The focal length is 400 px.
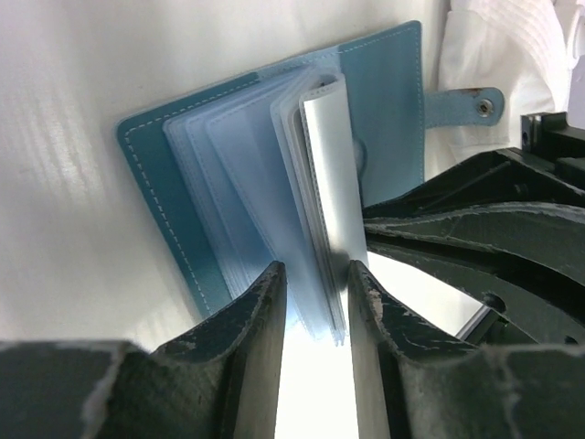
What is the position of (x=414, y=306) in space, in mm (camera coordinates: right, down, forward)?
(88, 63, 277)

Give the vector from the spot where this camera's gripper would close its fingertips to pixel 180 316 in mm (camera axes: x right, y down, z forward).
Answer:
(-51, 17, 1)

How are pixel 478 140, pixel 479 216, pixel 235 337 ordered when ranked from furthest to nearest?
pixel 478 140 > pixel 479 216 > pixel 235 337

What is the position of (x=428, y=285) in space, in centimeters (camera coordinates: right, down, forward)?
(10.1, 4.9, 28.6)

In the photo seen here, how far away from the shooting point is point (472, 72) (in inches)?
9.06

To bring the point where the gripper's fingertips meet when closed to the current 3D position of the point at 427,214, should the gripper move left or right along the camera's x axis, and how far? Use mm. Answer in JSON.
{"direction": "right", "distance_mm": 48}

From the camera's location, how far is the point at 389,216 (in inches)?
7.01

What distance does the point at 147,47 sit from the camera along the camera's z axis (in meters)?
0.12

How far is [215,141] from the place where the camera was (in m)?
0.14

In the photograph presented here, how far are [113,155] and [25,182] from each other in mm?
24

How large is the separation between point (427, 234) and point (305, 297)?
0.185ft

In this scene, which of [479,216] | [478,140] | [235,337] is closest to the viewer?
[235,337]

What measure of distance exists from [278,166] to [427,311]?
20.6 cm

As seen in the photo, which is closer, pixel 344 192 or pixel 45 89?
pixel 45 89

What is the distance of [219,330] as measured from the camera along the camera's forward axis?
0.280 ft

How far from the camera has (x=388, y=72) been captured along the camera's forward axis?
0.20 m

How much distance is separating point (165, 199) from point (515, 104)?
0.700 feet

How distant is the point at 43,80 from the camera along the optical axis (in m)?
0.11

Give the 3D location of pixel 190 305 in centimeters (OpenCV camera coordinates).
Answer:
(-3.8, 3.2, 15.2)

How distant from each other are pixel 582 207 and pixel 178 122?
0.13 m

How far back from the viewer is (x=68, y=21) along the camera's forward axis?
0.11 meters

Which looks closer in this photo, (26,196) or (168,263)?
(26,196)

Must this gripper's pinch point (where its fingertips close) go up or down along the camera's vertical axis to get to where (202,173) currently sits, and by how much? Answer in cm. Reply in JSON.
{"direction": "up", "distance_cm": 3.5}

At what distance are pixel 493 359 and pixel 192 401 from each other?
0.04m

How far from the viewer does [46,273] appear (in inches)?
4.62

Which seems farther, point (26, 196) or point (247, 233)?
point (247, 233)

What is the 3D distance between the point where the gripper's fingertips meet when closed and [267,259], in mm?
22
